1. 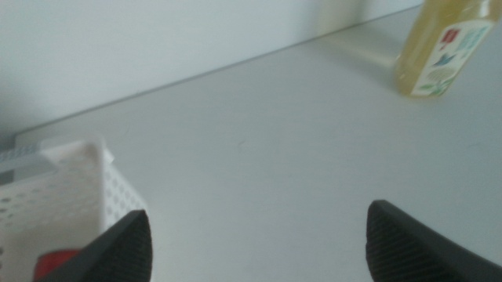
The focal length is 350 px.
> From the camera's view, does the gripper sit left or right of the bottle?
left
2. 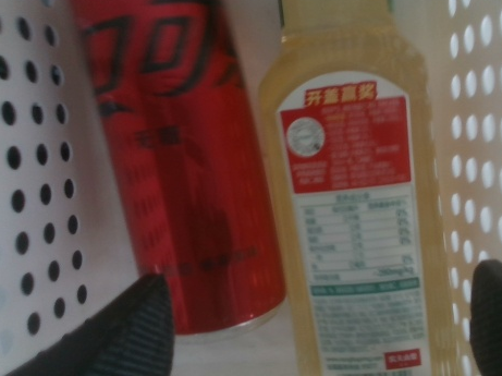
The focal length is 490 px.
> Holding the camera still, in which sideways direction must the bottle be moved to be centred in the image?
left
